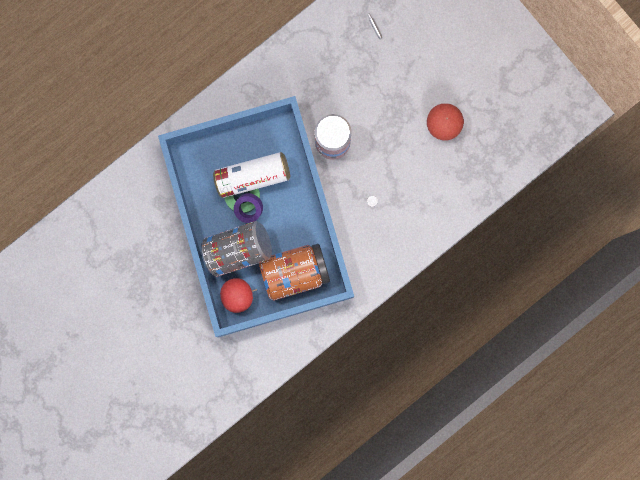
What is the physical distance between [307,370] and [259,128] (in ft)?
3.06

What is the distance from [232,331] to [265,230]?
0.631 ft

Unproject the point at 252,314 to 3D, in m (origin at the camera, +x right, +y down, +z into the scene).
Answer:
(-0.125, 0.138, 2.619)

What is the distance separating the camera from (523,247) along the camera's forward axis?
3.44m

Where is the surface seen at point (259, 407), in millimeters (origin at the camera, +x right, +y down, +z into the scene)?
(-145, 403, 3407)

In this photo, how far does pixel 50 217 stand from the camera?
8.653 feet

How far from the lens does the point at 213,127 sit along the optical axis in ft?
8.50

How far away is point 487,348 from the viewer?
3245mm

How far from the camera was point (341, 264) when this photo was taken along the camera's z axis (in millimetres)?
2554

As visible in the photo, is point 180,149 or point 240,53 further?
point 240,53

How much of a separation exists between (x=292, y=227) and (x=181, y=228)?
0.677 ft

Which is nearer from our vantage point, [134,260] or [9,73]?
[134,260]

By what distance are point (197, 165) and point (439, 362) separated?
1.03 metres

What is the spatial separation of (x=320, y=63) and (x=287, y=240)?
1.112 feet

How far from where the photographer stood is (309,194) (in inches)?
103.80

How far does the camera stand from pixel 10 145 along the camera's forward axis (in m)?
3.46

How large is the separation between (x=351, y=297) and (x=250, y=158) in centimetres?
32.5

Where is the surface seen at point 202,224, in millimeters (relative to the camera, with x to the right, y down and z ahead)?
(-218, -29, 2633)

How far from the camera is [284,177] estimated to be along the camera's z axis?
256.7 centimetres

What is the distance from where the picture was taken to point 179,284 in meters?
2.63

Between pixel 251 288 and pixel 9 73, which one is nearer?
pixel 251 288
